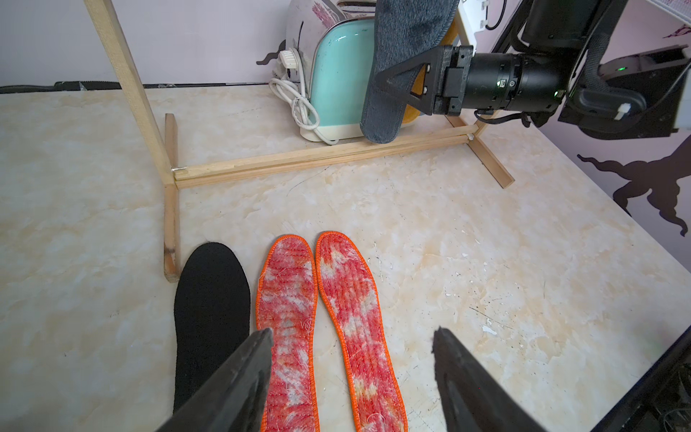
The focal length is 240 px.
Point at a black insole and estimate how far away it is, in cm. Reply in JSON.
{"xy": [212, 296], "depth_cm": 28.2}
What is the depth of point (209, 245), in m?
0.311
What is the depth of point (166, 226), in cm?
29.8
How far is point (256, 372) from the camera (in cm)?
8.6
